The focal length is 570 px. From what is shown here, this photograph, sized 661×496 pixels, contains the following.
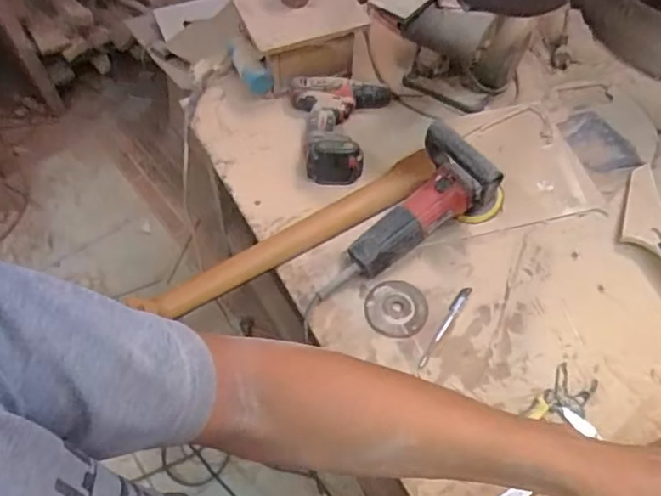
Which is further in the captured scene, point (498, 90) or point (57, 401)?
point (498, 90)

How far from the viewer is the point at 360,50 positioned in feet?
3.45

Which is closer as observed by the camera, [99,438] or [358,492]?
[99,438]

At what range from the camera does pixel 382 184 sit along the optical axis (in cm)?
89.3

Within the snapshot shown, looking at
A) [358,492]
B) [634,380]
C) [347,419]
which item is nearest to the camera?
[347,419]

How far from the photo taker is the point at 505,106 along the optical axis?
1.01m

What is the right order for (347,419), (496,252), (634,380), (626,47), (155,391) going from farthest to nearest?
1. (626,47)
2. (496,252)
3. (634,380)
4. (347,419)
5. (155,391)

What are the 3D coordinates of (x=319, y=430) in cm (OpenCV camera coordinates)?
(-0.7, 11.5, 35.6)

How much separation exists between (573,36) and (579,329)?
58.6 cm

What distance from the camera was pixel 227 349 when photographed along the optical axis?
36.0cm

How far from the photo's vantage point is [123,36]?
1.76 metres

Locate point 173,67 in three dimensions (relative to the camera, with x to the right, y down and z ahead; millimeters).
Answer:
(-421, -485, 1520)

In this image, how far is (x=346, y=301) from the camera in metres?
0.80

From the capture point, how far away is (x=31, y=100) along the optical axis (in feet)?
6.03

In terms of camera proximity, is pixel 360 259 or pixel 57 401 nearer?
pixel 57 401

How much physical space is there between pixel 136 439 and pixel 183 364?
4.6 cm

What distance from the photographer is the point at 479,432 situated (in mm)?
361

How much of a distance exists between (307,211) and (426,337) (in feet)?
0.88

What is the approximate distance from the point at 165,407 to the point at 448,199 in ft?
1.90

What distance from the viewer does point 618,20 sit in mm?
1045

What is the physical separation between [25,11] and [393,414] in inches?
67.75

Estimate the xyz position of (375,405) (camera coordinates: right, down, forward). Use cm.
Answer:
(2.8, 10.1, 36.1)

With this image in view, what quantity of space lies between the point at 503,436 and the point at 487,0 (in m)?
0.59
